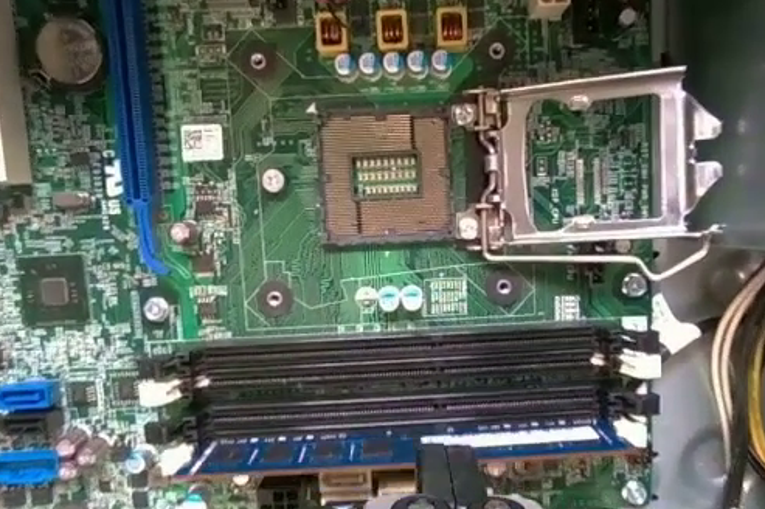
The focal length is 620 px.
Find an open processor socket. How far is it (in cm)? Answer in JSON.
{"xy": [385, 180], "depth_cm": 19.6}
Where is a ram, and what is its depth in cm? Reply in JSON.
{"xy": [370, 455], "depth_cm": 18.5}
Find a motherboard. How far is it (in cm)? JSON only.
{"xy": [261, 250], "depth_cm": 19.9}
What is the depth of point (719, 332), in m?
0.204
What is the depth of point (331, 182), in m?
0.196
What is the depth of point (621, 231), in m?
0.178
